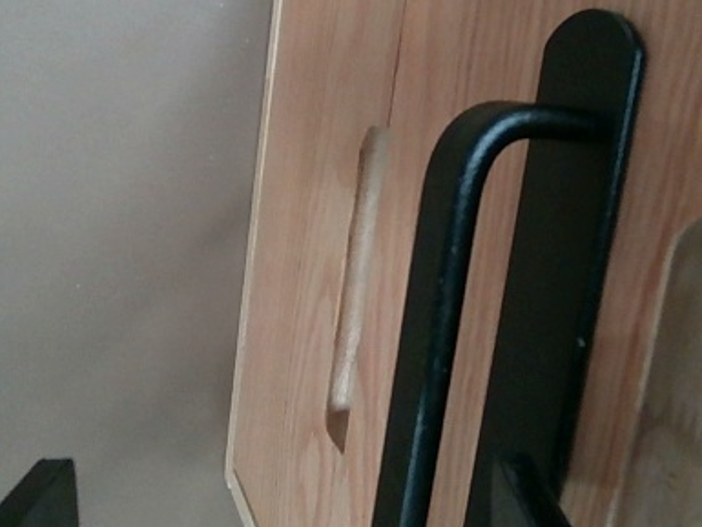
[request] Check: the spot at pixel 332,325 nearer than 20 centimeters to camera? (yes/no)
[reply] no
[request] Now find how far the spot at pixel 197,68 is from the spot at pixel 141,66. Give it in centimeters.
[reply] Around 2.9 centimeters.
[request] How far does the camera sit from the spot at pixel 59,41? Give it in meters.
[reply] That's 0.332 meters.
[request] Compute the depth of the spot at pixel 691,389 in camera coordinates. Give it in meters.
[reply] About 0.134 meters.
